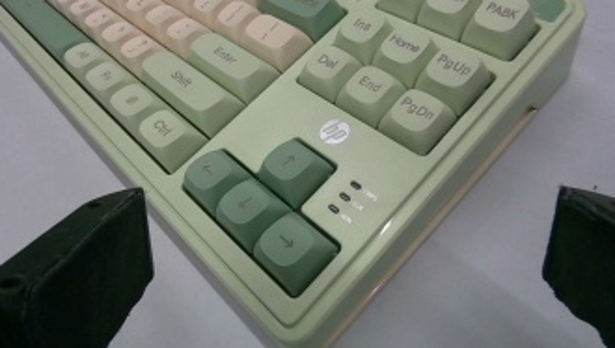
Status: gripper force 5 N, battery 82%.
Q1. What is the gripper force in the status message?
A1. 5 N.

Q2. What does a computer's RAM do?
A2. It temporarily holds the data and programs that the computer is using.

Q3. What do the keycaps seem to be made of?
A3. They seem to be made of plastic.

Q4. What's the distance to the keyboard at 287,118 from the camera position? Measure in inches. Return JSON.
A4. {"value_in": 5.6}

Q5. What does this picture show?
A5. It shows part of a green and cream HP keyboard on a pale surface, with two dark gripper fingers at the edges.

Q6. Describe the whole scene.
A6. A light green keyboard with green and cream keys sits at an angle on a plain, pale surface. Its arrow keys are a darker green, and an HP logo is printed above them. Two dark gripper fingers reach in from the left and right edges of the view.

